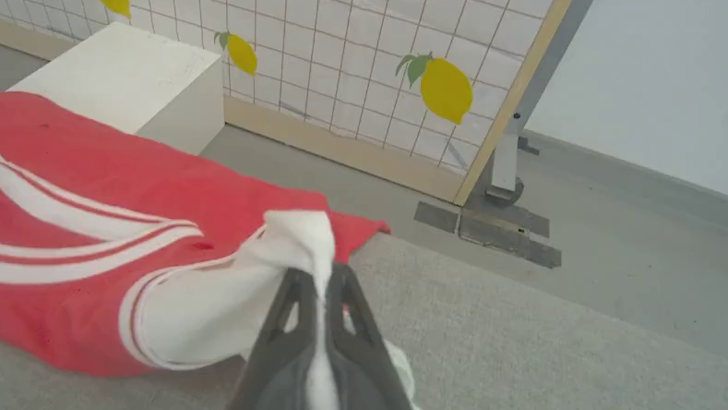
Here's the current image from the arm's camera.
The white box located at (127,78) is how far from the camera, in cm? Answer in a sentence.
The distance from the camera to the white box located at (127,78) is 68.7cm.
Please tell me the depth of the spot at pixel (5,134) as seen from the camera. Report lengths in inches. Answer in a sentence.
Seen from the camera, the spot at pixel (5,134) lies at a depth of 9.9in.
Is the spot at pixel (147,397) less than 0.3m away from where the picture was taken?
yes
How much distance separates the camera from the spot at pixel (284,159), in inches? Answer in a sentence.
The camera sees the spot at pixel (284,159) at a depth of 33.8in.
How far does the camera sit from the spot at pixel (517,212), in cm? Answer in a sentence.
The depth of the spot at pixel (517,212) is 87.7cm.
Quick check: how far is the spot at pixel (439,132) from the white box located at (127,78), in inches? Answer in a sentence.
In the real scene, the spot at pixel (439,132) and the white box located at (127,78) are separated by 19.8in, point to point.
